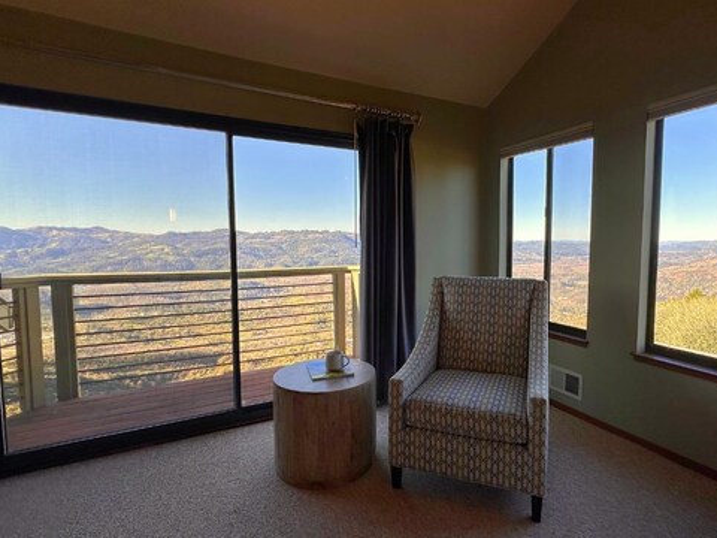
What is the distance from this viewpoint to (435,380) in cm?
212

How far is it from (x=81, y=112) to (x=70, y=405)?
173 cm

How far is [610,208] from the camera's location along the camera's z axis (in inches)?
92.8

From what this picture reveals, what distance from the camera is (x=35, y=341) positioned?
2547 millimetres

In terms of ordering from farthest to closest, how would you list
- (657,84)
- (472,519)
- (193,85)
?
(193,85) → (657,84) → (472,519)

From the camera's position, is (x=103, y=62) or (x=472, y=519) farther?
(x=103, y=62)

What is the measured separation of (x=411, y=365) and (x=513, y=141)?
2.05m

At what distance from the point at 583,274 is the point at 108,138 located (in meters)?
3.06

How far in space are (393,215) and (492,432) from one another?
1.71m

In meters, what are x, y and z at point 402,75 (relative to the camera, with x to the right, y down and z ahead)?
(0.34, -1.40, 2.91)

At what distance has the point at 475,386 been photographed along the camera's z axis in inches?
78.8

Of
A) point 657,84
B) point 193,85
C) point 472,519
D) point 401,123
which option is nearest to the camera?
point 472,519

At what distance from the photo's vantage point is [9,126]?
2.28 m

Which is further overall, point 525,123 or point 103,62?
point 525,123

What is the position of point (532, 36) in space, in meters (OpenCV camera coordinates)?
(1.25, -1.65, 2.74)

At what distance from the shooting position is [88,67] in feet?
7.57

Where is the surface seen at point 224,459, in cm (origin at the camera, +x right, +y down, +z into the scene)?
(-73, 107, 236)

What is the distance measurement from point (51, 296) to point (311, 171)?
5.80ft

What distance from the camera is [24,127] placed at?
2.31 metres

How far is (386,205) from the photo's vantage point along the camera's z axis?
2.95 meters

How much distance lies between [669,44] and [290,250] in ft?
9.07

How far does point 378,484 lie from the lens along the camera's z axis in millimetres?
2013

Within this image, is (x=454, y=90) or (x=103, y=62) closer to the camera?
(x=103, y=62)
